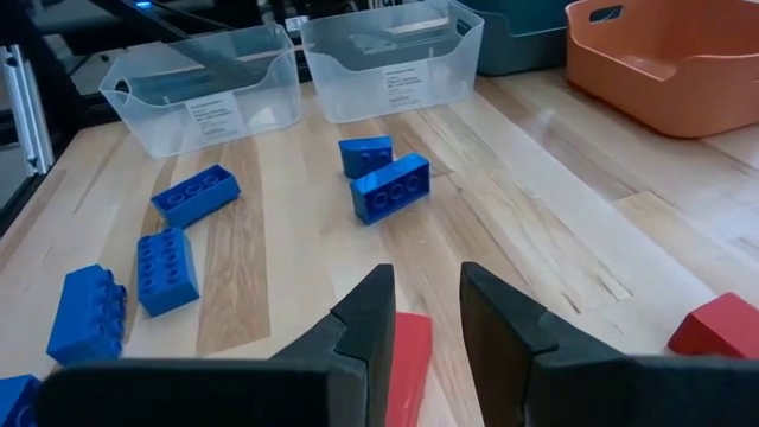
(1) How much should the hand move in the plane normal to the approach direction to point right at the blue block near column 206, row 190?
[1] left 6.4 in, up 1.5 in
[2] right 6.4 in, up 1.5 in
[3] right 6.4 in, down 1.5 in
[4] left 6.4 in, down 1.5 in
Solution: 4
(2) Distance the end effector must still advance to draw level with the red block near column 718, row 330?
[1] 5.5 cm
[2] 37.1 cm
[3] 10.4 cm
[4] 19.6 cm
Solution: 1
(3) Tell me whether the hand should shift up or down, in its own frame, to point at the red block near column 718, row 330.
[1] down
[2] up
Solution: 1
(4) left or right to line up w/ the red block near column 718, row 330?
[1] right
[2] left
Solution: 1
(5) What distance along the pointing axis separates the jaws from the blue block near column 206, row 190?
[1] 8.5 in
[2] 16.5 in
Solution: 1
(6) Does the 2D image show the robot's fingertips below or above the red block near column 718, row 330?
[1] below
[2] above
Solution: 2
